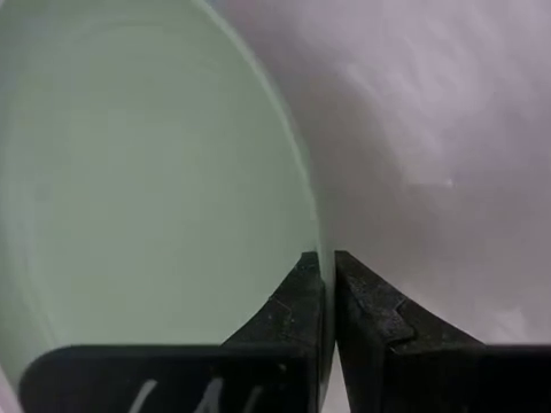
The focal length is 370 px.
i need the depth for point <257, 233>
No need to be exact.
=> 14 cm.
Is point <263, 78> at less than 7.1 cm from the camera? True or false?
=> False.
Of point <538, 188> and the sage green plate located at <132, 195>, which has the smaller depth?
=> Point <538, 188>.
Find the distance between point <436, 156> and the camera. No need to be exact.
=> 12 cm.
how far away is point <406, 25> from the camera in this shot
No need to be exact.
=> 12 cm.
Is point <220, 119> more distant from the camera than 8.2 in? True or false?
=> False.
